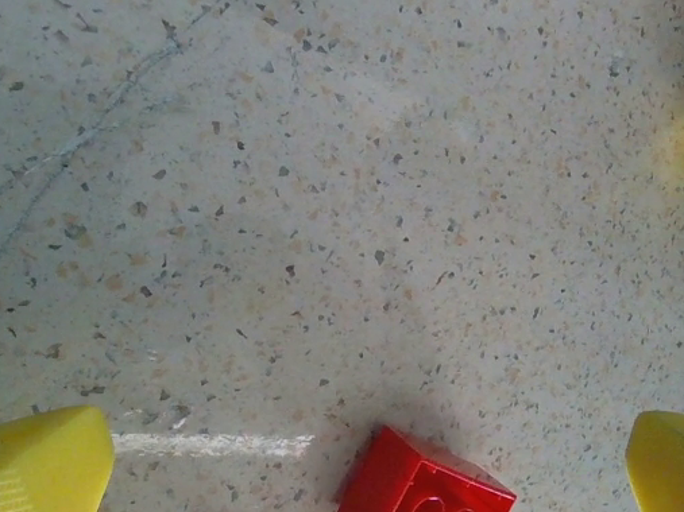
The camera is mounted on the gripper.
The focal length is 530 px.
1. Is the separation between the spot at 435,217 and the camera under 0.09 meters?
nope
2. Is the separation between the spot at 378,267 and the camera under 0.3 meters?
yep
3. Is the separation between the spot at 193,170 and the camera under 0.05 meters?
nope
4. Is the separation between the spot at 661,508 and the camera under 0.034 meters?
nope
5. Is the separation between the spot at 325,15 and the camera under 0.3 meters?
yep
